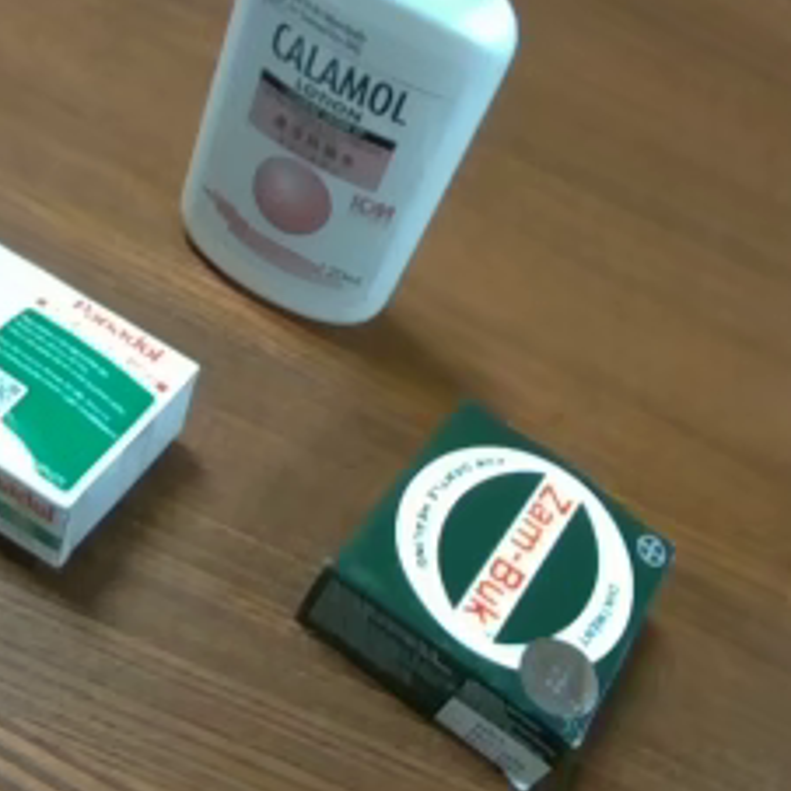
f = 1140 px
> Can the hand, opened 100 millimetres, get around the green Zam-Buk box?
yes
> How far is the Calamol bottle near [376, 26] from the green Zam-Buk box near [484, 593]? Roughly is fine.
122 millimetres
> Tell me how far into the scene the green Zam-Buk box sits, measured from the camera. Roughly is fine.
240 millimetres
